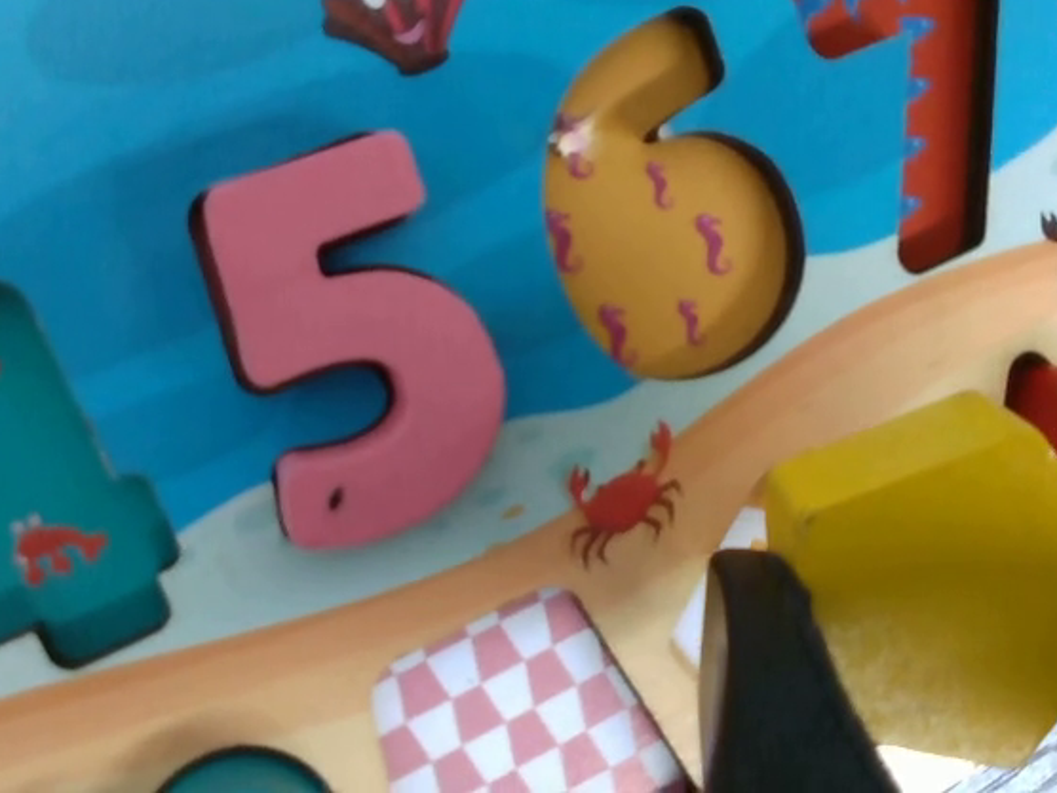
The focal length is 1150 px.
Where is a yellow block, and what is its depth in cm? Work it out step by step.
Position in the image: (953, 556)
Opposite edges: (879, 426), (1045, 732)
Size in pixels = √((1045 - 879)² + (732 - 426)²) = 348 px
True size ≈ 3.5 cm
Depth = focal length · true size / size in pixels = 1150 · 3.5 / 348 = 11.6 cm
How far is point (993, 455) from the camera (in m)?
0.110
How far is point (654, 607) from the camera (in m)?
0.140
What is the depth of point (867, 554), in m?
0.112
